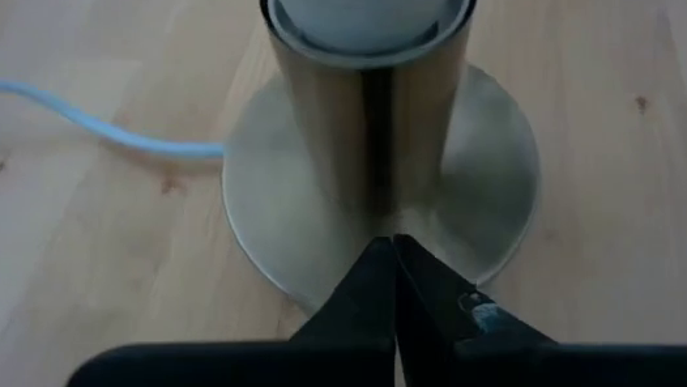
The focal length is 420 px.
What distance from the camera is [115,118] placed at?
0.563ft

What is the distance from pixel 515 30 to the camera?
17.5 centimetres

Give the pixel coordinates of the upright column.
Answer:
(371, 114)

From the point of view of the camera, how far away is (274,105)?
0.158m

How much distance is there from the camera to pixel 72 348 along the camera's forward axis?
13.2cm

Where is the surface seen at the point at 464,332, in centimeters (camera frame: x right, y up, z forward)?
(1.8, -2.0, 6.1)

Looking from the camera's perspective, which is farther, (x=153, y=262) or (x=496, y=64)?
(x=496, y=64)

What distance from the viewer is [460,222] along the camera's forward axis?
0.435ft

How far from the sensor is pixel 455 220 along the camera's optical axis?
13.3 cm

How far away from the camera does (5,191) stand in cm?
16.0

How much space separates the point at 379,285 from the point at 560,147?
4.19 inches

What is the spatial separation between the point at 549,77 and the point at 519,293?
0.290 feet

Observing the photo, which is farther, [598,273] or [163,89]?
[163,89]

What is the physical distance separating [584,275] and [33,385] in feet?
0.554

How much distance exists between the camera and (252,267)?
13.7cm

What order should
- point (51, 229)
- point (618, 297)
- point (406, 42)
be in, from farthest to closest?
1. point (51, 229)
2. point (618, 297)
3. point (406, 42)

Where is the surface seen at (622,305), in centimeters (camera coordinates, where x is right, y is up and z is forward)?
(8.3, -3.3, 12.3)

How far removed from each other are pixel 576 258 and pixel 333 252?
7.6 centimetres
